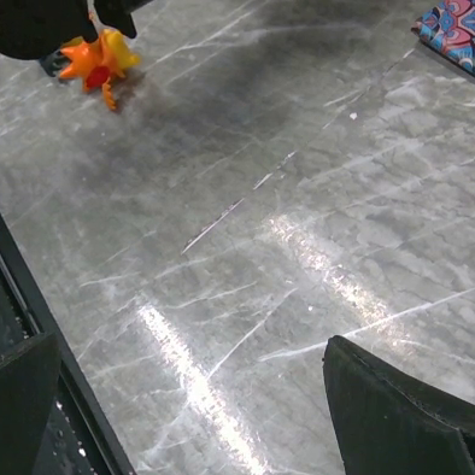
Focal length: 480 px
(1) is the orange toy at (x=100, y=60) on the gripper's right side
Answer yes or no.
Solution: No.
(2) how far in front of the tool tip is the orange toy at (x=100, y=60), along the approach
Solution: About 12.3in along the axis.
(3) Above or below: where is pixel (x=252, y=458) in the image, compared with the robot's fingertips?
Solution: Pixel (x=252, y=458) appears below the robot's fingertips in the image.
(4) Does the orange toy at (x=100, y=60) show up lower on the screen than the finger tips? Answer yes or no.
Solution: No.
